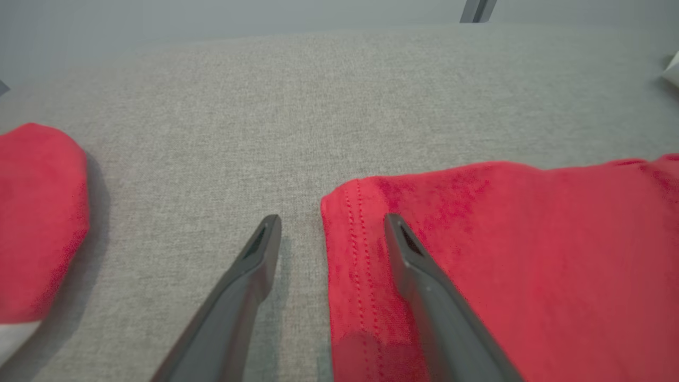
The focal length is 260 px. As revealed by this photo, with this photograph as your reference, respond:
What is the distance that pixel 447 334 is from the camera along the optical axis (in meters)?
0.06

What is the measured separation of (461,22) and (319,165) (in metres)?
0.56

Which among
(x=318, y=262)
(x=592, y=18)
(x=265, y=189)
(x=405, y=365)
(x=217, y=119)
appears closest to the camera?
(x=405, y=365)

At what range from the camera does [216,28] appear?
459 millimetres

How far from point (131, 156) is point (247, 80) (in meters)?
0.09

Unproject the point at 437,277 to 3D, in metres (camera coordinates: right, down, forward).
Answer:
(0.028, 0.021, 0.074)

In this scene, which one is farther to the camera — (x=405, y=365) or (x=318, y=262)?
(x=318, y=262)

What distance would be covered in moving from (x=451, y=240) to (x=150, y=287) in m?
0.13

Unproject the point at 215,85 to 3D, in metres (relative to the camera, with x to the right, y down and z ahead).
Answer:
(-0.090, -0.087, 0.186)

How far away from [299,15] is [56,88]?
38.9 cm

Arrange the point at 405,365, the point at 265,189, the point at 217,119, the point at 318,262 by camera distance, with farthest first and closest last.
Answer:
the point at 217,119
the point at 265,189
the point at 318,262
the point at 405,365

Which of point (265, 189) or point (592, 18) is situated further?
point (592, 18)

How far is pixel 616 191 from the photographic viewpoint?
0.12m

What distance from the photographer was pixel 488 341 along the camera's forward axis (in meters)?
0.06

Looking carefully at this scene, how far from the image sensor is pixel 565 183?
0.12m

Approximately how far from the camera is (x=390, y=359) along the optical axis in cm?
8.8

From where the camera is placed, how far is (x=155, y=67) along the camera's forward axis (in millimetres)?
210

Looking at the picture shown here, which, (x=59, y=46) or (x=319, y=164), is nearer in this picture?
(x=319, y=164)

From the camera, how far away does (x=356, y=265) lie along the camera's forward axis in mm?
105

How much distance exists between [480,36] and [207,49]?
0.24 meters

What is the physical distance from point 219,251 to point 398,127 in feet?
0.38

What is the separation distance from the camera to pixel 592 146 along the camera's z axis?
0.14m

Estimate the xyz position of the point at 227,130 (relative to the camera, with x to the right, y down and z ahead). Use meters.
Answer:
(-0.068, -0.045, 0.156)
